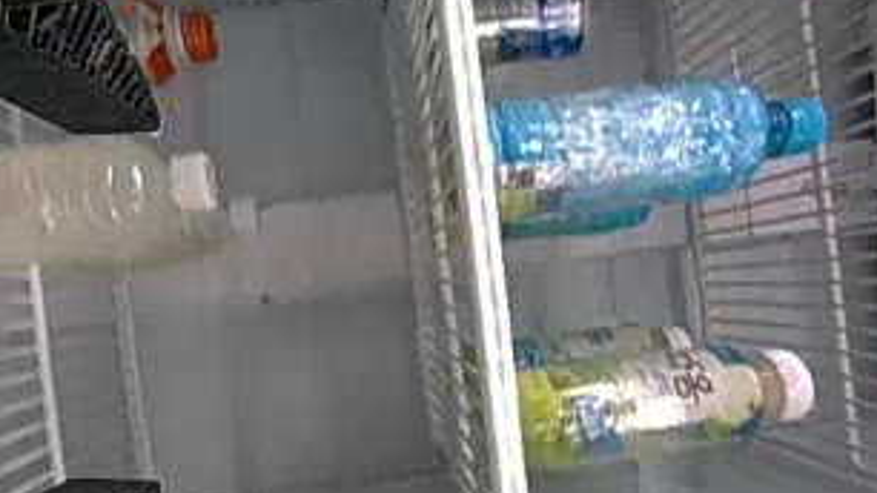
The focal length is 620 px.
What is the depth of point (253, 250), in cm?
60.6
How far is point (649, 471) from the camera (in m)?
0.539
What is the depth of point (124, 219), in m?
0.312
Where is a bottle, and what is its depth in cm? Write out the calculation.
Location: (609, 408)
Edges: (660, 354), (673, 448)
Apparent size = sqrt((673 - 660)**2 + (448 - 354)**2) = 95 px
Physical size ~ 5.0 cm
Depth = focal length * physical size / apparent size = 620 * 5.0 / 95 = 32.6 cm
